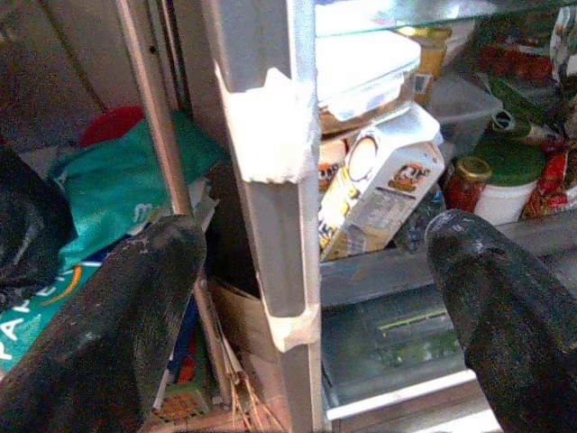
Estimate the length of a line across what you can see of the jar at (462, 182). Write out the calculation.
True span ≈ 3.6 cm
Edge pixels: (451, 177), (482, 191)
Span in pixels = √((482 - 451)² + (191 - 177)²) = 34 px
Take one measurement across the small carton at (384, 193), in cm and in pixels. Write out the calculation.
True span ≈ 8.6 cm
Edge pixels: (344, 162), (410, 213)
Span in pixels = √((410 - 344)² + (213 - 162)²) = 83 px
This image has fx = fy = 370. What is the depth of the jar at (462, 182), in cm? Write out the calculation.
Distance from the camera = focal length · true span / span in pixels = 370 · 3.6 / 34 = 39.2 cm
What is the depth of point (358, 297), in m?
0.47
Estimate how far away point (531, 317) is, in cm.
6.1
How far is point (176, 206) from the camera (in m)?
0.35
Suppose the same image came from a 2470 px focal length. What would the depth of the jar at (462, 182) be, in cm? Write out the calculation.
Distance from the camera = focal length · true span / span in pixels = 2470 · 3.6 / 34 = 261.5 cm
